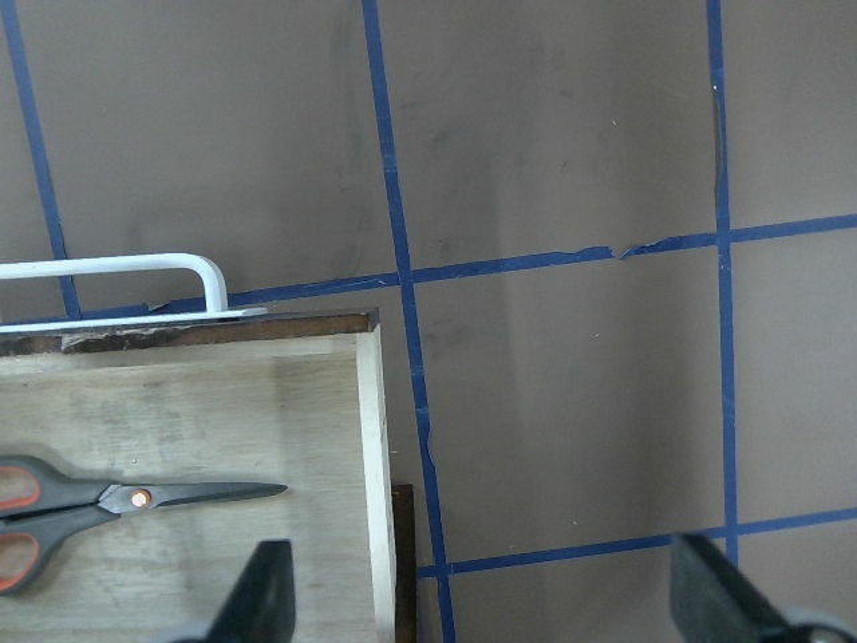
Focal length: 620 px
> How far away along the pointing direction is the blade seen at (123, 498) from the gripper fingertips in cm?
18.1 cm.
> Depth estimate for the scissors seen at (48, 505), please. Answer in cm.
33.9 cm.
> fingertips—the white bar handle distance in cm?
21.2 cm.
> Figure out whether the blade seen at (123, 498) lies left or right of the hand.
Left.
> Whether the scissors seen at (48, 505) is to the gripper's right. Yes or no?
No.
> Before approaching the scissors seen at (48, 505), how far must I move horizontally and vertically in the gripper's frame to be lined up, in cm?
Left by 22.3 cm, then down by 5.9 cm.
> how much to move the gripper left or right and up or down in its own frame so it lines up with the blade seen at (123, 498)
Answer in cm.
Left by 18.4 cm, then down by 5.7 cm.
